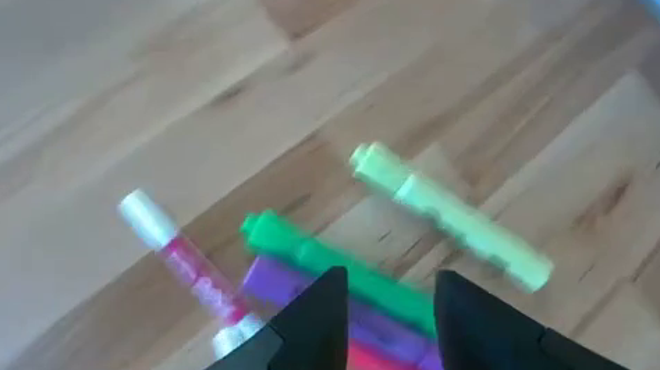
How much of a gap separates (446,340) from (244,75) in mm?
184

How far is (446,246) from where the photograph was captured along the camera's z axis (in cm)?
23.9

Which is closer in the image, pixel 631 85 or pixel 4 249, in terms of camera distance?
pixel 4 249

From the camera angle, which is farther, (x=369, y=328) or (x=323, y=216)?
(x=323, y=216)

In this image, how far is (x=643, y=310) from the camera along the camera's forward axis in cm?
25.2

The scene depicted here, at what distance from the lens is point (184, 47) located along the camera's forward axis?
23.6cm

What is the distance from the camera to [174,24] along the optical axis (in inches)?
9.35

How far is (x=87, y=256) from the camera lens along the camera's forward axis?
21.0 centimetres

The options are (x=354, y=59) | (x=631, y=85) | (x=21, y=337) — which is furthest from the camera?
(x=631, y=85)

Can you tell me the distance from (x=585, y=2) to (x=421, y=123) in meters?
0.145

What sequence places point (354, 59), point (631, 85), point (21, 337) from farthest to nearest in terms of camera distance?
point (631, 85), point (354, 59), point (21, 337)

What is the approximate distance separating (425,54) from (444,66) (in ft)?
0.042

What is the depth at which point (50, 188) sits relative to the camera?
213mm

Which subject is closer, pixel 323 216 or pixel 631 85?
pixel 323 216

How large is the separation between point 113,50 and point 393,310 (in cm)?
18.6

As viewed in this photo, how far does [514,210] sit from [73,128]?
0.756 ft

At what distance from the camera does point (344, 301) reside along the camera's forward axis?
8.8 cm

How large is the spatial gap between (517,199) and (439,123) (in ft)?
0.206

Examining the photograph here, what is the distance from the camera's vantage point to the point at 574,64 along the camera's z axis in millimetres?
275

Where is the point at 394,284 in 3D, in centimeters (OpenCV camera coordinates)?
(3.2, 4.9, 21.7)

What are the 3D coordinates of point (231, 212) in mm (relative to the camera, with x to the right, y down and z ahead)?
(-48, 14, 224)

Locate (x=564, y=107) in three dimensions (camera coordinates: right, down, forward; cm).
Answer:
(14.3, -4.7, 26.8)

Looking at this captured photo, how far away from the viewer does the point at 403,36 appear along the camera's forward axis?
258 mm
